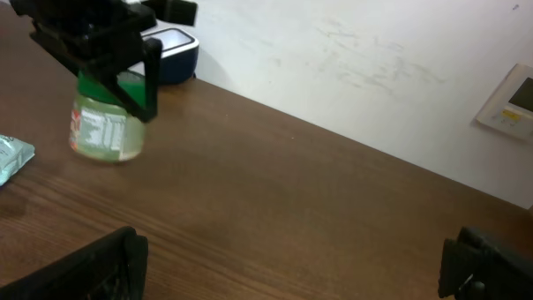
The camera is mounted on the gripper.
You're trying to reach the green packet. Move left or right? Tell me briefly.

Should be left.

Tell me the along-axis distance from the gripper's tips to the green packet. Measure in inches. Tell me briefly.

Approximately 6.5 inches.

